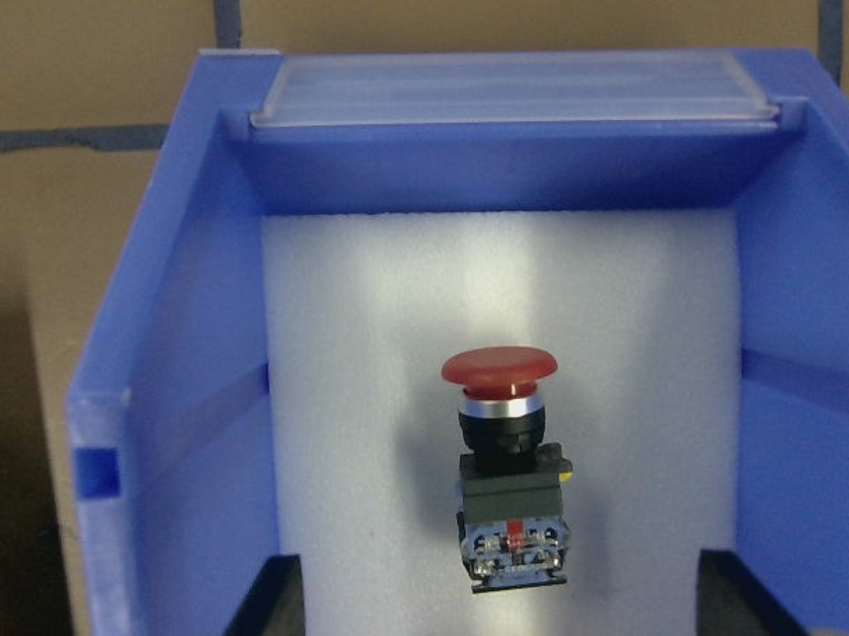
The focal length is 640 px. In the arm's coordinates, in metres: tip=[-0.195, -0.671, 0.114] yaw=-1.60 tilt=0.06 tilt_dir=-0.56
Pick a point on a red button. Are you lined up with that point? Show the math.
Red button: pixel (494, 373)
Spot straight below the gripper: (481, 507)
Error right in the picture ≈ 0.004 m
Error up in the picture ≈ 0.044 m
Picture right, in the arm's axes = (cos(yaw), sin(yaw)) = (cos(-1.60), sin(-1.60)) = (-0.029, -1.000)
Picture up, in the arm's axes = (-sin(yaw), cos(yaw)) = (1.000, -0.029)
Move = error right × picture right + error up × picture up = 0.004 × (-0.029, -1.000) + 0.044 × (1.000, -0.029) = (0.044, -0.005) m
New position = tip + move = (-0.195, -0.671) + (0.044, -0.005) = (-0.151, -0.676) m
Length of the move = √(0.044² + (-0.005)²) = 0.044 m
Lined up (within 0.02 m)? 0.044 ≥ 0.02, so no
